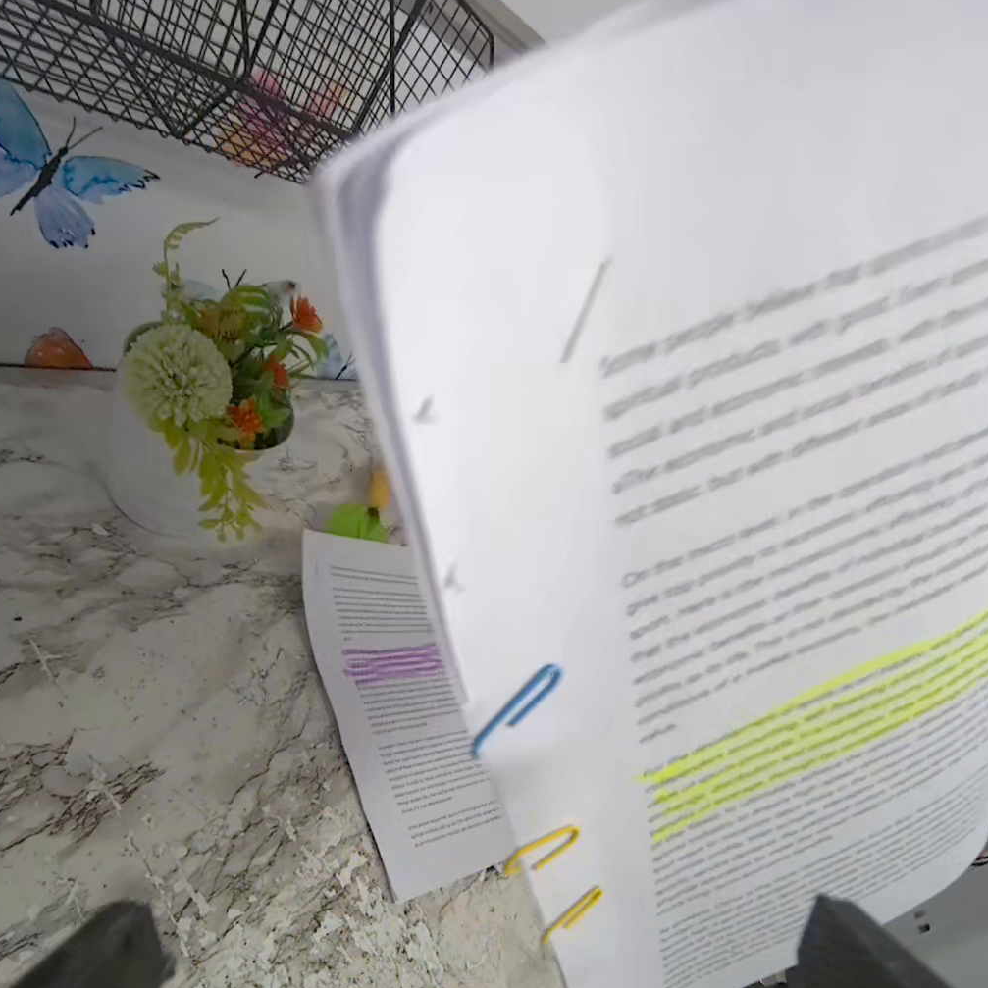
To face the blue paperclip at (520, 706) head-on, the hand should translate 1cm to the right and 1cm up.
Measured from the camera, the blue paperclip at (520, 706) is 12cm away.
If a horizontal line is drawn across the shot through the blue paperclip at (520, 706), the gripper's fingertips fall below it.
